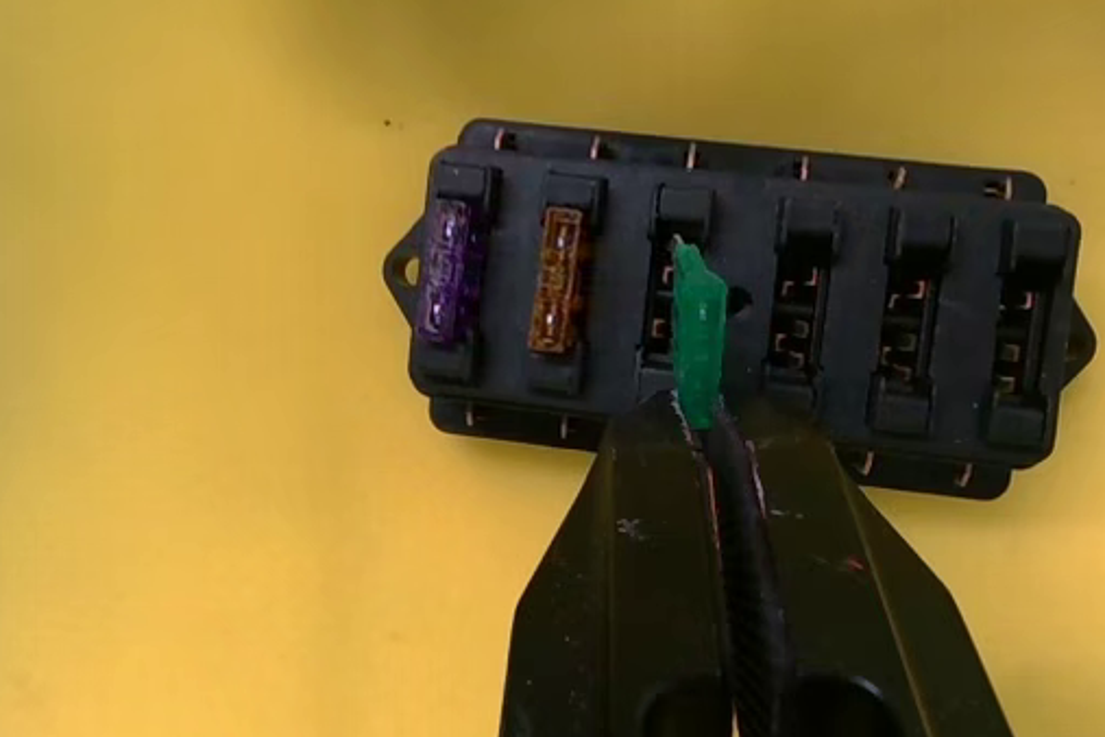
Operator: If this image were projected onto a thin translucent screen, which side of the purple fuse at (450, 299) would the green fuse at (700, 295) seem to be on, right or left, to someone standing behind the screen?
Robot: left
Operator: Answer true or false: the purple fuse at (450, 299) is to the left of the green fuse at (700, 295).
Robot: true
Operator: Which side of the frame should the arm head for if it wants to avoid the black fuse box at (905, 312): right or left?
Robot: left
